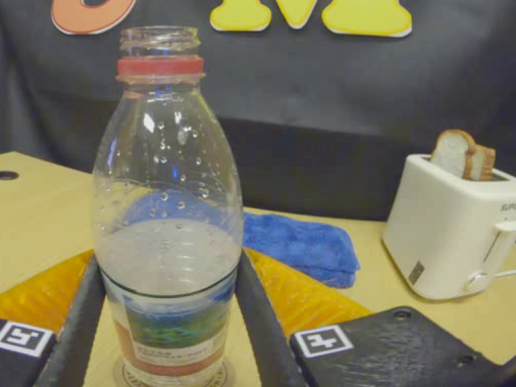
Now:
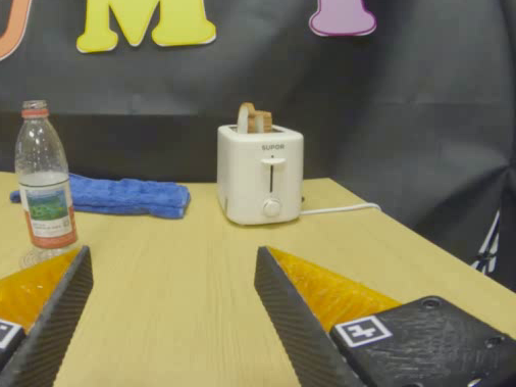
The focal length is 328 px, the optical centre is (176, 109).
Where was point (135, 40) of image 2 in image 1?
[296, 20]
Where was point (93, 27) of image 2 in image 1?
out of view
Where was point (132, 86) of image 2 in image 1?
[287, 84]
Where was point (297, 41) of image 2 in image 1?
[506, 51]
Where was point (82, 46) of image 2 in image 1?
[217, 21]
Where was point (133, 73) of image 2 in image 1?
[289, 66]
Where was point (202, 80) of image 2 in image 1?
[387, 87]
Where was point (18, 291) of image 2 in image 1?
on the gripper
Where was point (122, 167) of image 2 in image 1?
[258, 192]
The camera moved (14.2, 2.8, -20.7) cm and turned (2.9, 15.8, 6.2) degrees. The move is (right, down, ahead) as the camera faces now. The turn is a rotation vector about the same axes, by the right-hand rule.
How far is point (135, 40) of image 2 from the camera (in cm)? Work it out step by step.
Same point in image 1: (296, 20)
Lens distortion: too large to triangulate
Depth by eye ≈ 76.6 cm
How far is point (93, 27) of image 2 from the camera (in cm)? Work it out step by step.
Same point in image 1: out of view, so can't triangulate
Depth by eye ≈ 80.2 cm
